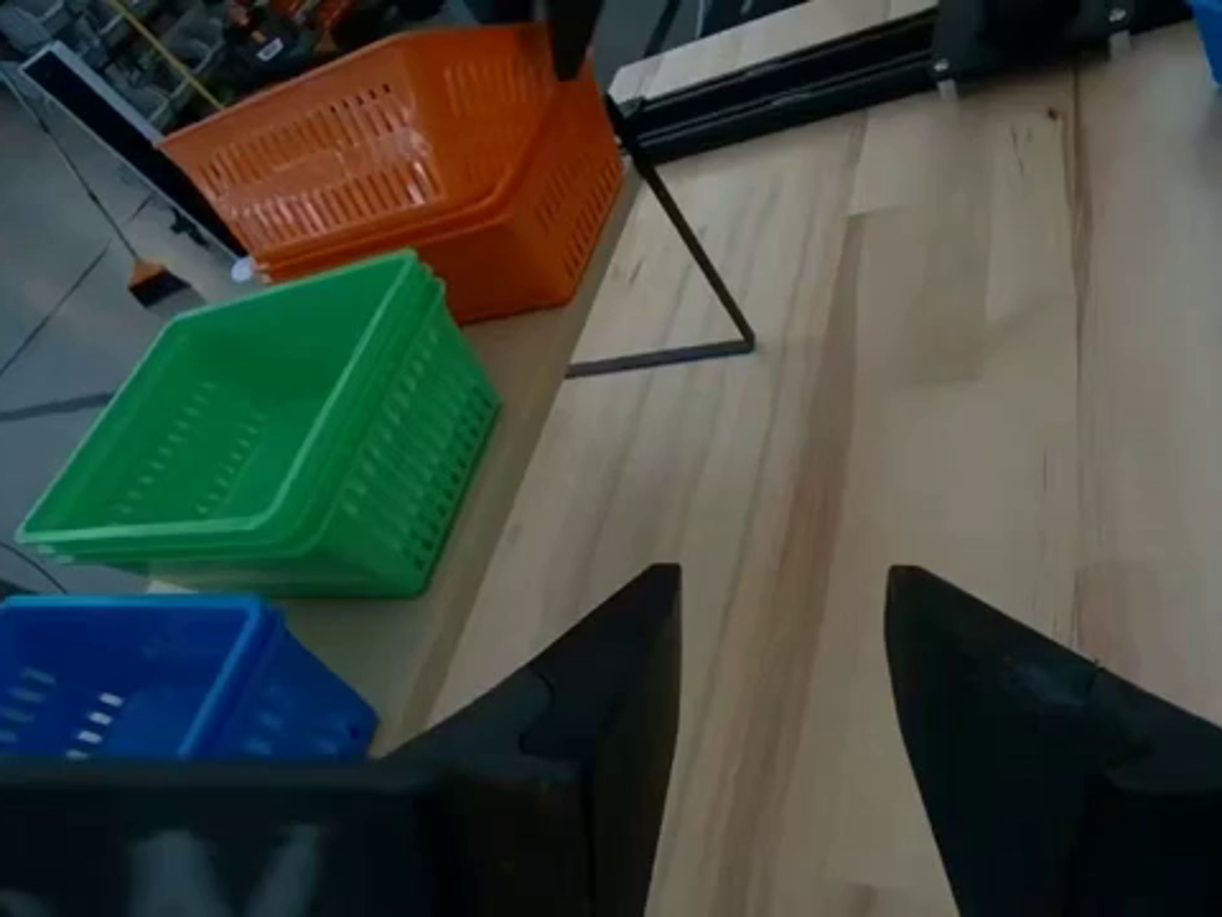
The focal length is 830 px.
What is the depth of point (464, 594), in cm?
29.9
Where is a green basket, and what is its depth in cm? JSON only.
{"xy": [286, 500], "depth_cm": 23.6}
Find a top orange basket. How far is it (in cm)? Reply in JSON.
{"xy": [370, 151], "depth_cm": 31.7}
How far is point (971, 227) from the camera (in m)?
0.498
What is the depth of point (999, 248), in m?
0.481
